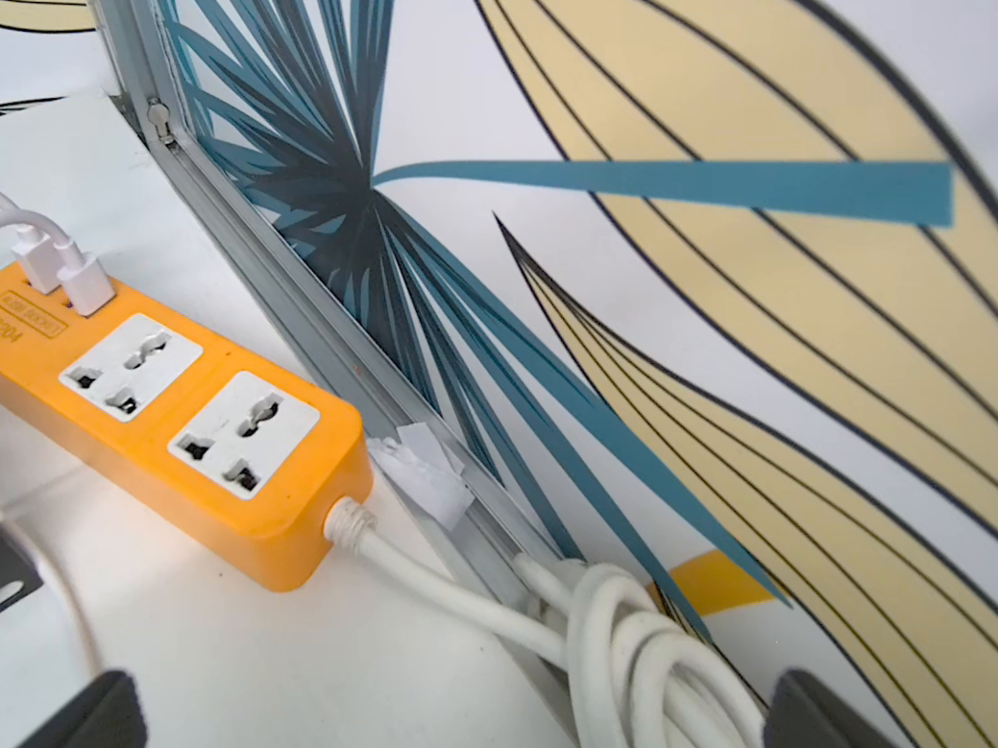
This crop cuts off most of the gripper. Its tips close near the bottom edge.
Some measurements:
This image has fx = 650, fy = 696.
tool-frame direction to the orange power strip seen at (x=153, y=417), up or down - down
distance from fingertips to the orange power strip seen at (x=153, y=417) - 0.147 m
